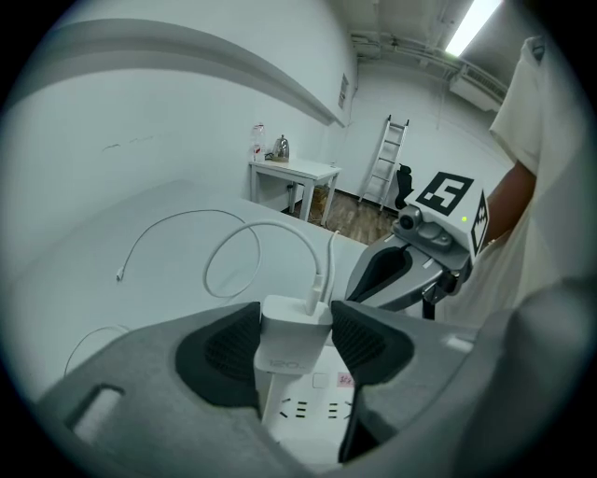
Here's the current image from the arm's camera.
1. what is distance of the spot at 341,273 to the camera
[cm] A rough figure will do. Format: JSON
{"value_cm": 25}
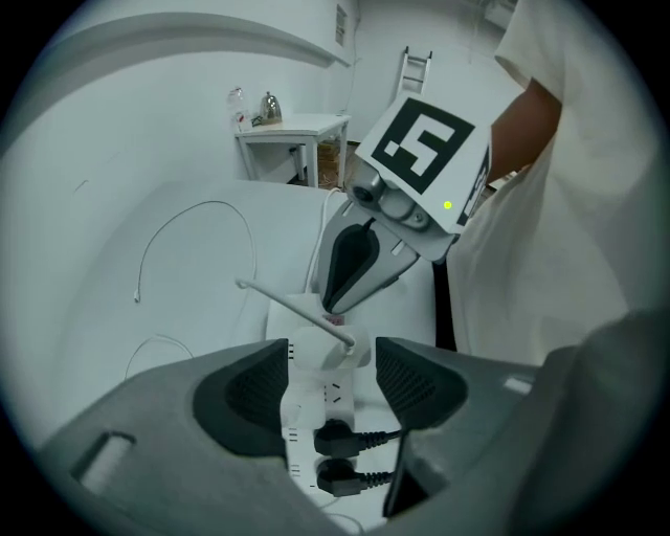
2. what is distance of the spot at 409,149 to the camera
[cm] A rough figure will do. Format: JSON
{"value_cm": 8}
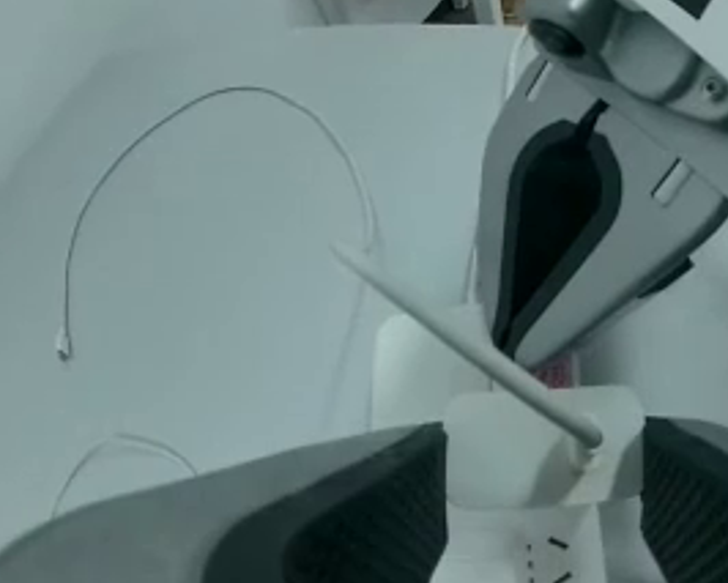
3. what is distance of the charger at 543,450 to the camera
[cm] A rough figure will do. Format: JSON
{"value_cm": 8}
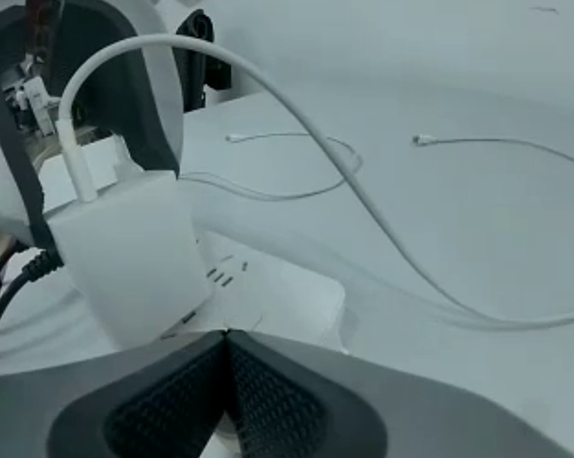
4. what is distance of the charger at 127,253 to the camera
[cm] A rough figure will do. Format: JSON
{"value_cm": 9}
